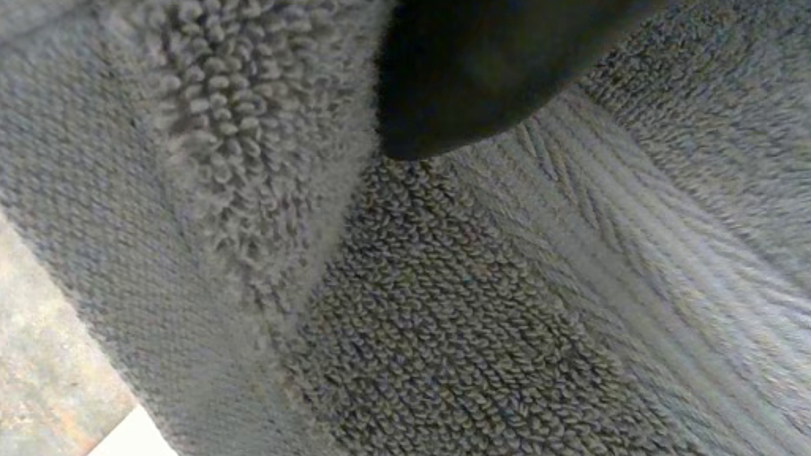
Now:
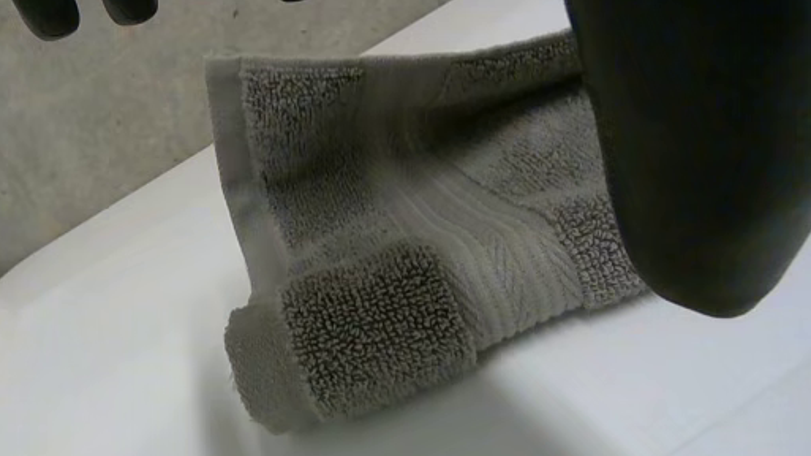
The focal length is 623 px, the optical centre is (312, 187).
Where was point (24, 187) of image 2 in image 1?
[44, 405]
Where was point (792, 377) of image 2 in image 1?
out of view
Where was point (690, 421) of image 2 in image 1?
out of view
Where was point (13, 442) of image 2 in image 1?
out of view
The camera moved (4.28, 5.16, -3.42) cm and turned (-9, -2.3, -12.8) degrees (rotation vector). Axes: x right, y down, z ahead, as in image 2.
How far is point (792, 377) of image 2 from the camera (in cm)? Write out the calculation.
Match in image 1: out of view, so can't triangulate
Depth by eye ≈ 14.8 cm
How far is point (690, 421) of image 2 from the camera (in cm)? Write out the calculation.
Match in image 1: out of view, so can't triangulate
Depth by eye ≈ 15.1 cm
